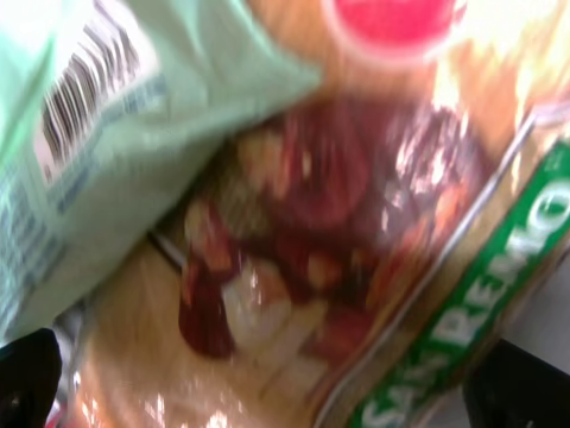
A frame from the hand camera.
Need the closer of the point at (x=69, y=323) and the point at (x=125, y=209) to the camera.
The point at (x=125, y=209).

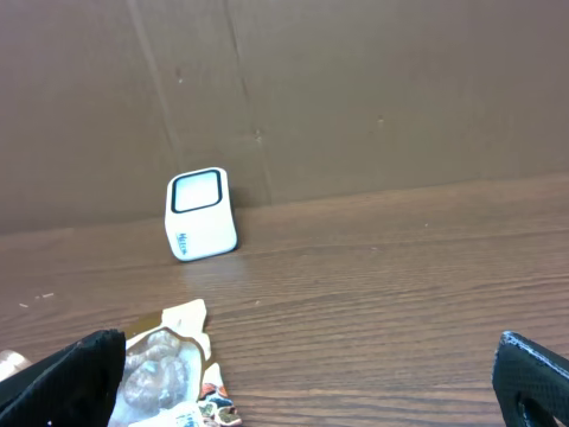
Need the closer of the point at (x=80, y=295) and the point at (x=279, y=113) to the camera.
The point at (x=80, y=295).

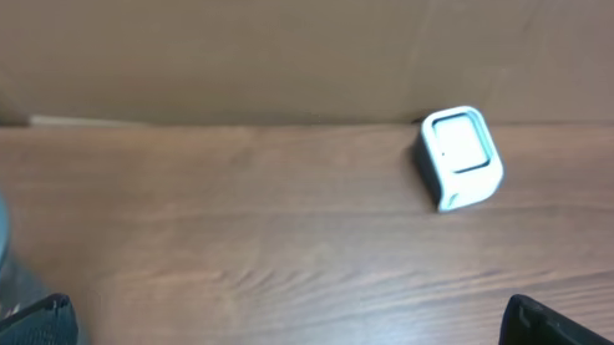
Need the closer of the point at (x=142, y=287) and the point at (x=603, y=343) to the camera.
The point at (x=603, y=343).

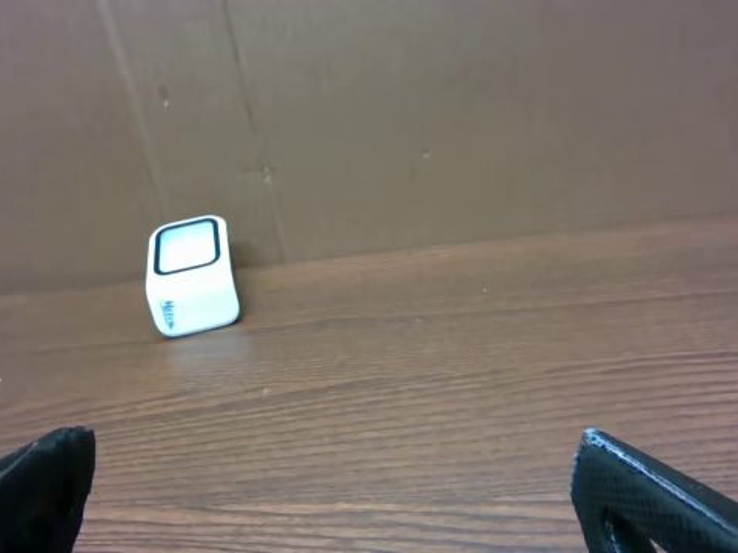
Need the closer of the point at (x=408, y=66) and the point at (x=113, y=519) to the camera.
The point at (x=113, y=519).

